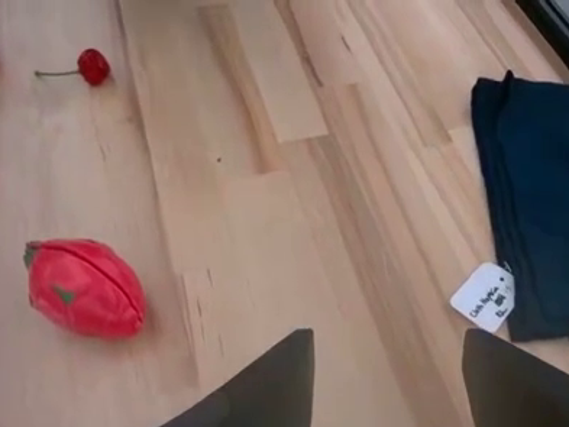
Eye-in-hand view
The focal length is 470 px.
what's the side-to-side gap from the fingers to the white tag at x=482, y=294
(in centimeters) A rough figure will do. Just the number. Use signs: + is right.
8
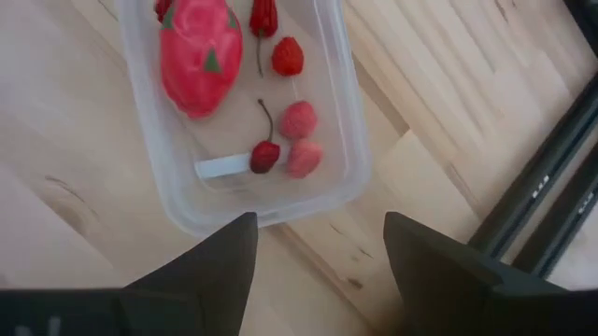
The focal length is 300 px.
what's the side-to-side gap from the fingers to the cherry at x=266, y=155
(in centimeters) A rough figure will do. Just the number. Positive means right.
-3
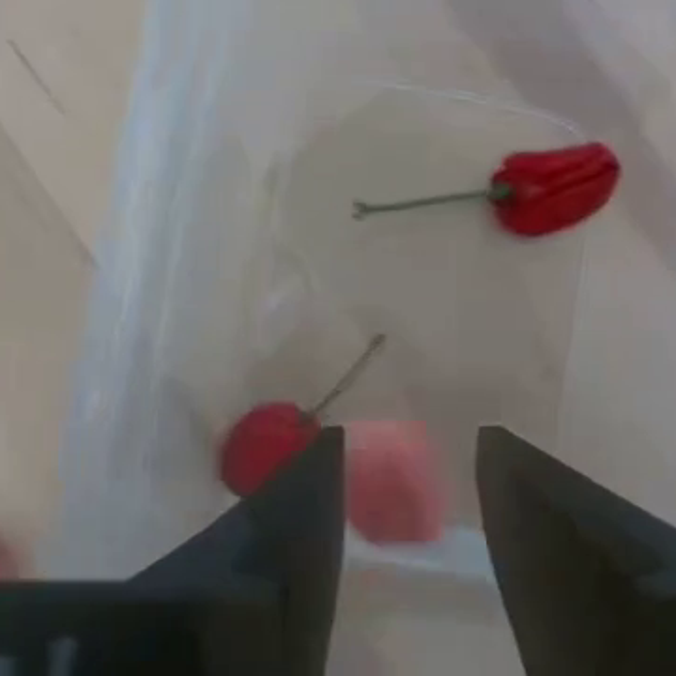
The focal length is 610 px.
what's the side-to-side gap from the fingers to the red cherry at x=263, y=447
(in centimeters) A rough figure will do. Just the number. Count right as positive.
-3
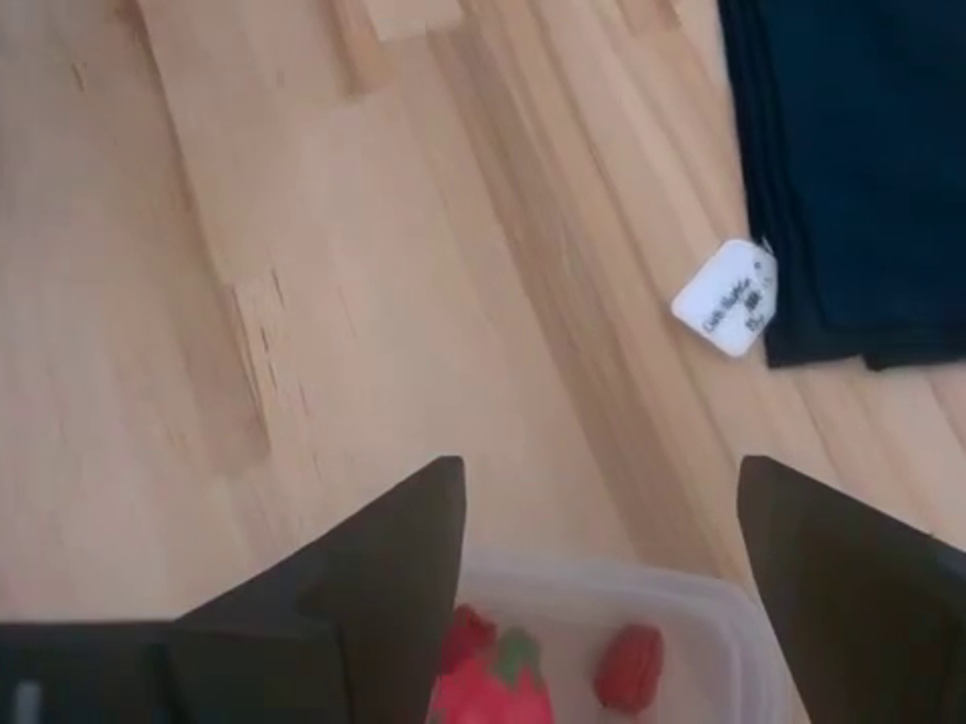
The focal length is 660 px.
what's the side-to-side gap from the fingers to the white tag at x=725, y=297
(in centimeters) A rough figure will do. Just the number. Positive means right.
6
